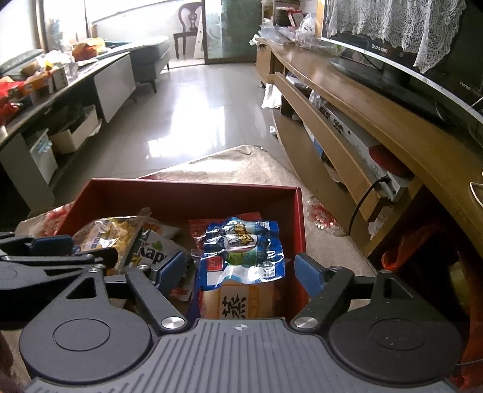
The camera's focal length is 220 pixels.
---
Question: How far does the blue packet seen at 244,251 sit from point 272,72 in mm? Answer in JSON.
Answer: {"result_mm": 1180}

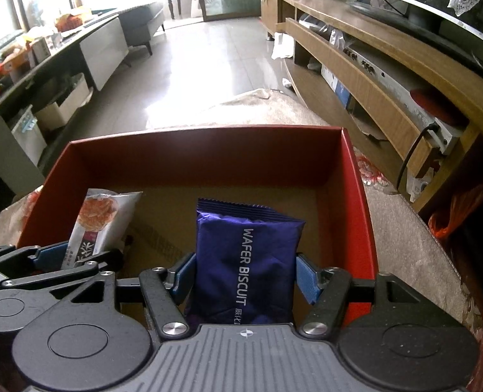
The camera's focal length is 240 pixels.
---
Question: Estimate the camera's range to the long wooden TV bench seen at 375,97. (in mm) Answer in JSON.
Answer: {"result_mm": 293}

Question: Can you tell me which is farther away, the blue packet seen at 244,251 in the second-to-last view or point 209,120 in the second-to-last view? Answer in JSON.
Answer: {"result": "point 209,120 in the second-to-last view"}

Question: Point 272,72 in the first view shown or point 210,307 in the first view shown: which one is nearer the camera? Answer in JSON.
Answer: {"result": "point 210,307 in the first view shown"}

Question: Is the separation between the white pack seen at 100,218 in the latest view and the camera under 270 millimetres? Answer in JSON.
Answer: {"result": true}

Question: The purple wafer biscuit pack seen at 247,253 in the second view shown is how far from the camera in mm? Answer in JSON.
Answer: {"result_mm": 125}

